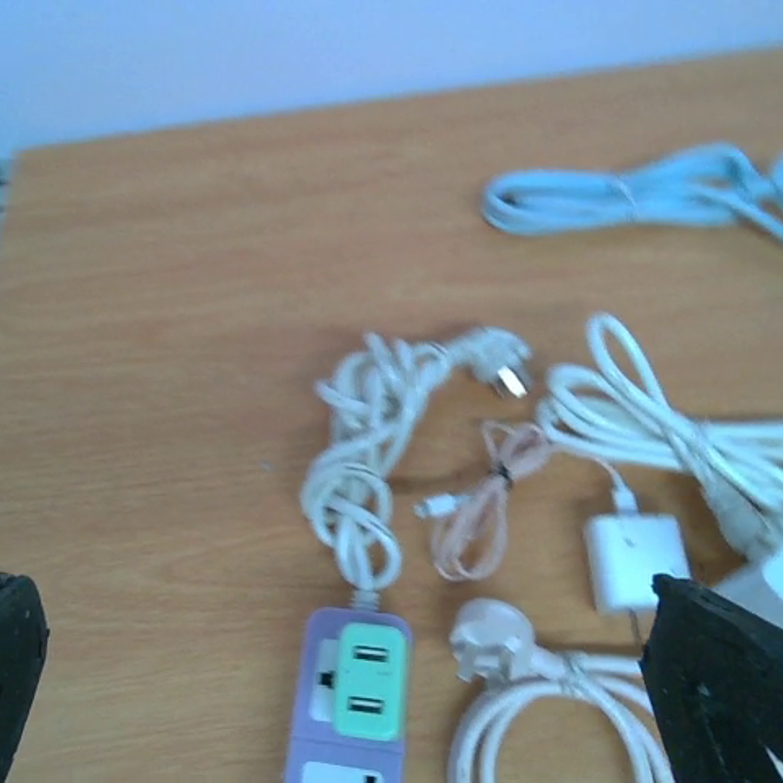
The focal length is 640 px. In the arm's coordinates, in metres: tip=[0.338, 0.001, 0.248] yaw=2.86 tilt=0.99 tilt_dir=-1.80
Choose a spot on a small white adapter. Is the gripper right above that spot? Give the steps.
Small white adapter: pixel (632, 547)
Where the gripper would land: (373, 702)
Gap right in the image ≈ 0.122 m
Gap up in the image ≈ 0.072 m
Image right, in the arm's axes = (cos(yaw), sin(yaw)) = (cos(2.86), sin(2.86)) = (-0.961, 0.278)
Image up, in the arm's axes = (-sin(yaw), cos(yaw)) = (-0.278, -0.961)
Move = gap right · image right + gap up · image up = 0.122 · (-0.961, 0.278) + 0.072 · (-0.278, -0.961) = (-0.137, -0.035) m
New position = tip + move = (0.338, 0.001) + (-0.137, -0.035) = (0.201, -0.034) m
Length of the move = √((-0.137)² + (-0.035)²) = 0.141 m
Lined up (within 0.02 m)? 0.141 ≥ 0.02, so no
